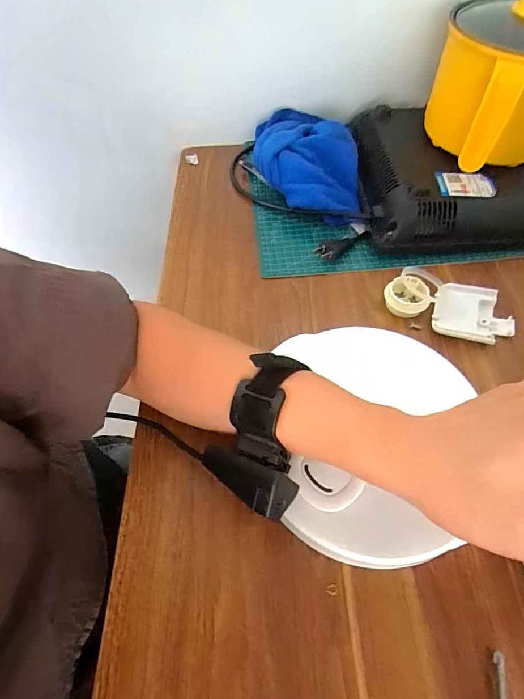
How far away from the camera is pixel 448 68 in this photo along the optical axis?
0.432 m

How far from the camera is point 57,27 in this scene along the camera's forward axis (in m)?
0.359

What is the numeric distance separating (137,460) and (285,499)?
0.145 metres

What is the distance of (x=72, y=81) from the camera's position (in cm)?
44.1

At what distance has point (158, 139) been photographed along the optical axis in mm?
556

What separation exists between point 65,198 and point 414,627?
29.65 inches

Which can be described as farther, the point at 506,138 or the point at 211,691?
the point at 506,138

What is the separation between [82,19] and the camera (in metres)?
0.330

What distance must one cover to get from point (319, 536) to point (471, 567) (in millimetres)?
119

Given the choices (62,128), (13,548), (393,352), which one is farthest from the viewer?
(62,128)

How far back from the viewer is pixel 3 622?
0.253 meters

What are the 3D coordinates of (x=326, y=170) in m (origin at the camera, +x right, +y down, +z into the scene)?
(0.081, -0.225, 0.489)

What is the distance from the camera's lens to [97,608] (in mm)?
357

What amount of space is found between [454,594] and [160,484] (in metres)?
0.238

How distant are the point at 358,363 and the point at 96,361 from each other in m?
0.237

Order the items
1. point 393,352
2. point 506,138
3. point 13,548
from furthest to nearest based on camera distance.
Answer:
point 506,138 > point 393,352 > point 13,548

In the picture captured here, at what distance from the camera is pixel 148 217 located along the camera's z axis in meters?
0.725

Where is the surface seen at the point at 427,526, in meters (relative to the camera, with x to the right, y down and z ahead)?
(0.121, 0.128, 0.291)

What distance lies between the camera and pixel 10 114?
535 millimetres

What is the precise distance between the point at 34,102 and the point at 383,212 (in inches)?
18.14

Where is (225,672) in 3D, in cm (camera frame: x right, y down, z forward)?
(-2.4, 21.3, 27.2)

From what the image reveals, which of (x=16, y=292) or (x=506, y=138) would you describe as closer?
(x=16, y=292)

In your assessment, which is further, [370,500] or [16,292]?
[370,500]
